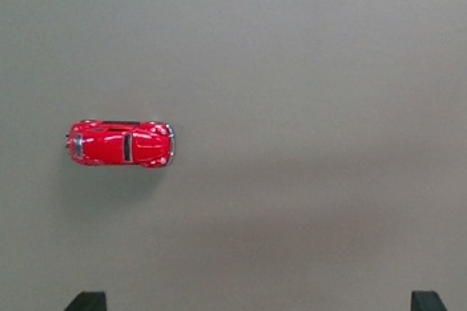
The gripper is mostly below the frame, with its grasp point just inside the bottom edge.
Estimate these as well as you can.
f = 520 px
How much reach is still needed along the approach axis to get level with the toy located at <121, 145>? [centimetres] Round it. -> 35
